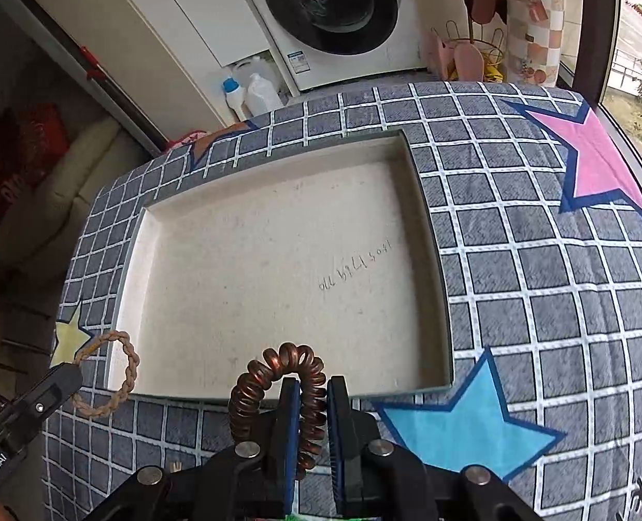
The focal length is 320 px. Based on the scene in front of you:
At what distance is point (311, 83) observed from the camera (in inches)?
50.05

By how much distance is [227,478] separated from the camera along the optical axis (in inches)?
2.33

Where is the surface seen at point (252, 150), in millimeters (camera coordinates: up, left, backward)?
(130, 78, -351)

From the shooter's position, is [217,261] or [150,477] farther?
[217,261]

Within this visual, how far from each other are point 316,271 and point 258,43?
128.2cm

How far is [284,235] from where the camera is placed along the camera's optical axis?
0.901 feet

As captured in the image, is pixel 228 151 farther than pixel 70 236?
No

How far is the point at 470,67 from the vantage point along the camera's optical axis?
3.005 ft

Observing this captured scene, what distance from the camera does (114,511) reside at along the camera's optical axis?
0.042m

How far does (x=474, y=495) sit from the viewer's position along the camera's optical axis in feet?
0.168

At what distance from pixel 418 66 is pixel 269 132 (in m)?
1.172

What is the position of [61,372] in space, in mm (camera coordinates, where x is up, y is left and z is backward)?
(-60, 155, -134)

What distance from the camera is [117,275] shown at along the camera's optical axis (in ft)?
1.111

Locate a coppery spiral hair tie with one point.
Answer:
(262, 374)

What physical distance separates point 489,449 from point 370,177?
0.235m

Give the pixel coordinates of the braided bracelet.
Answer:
(123, 368)

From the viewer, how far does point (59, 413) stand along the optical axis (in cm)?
27.8

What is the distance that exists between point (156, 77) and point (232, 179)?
0.912 meters

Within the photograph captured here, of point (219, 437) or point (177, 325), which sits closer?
point (219, 437)
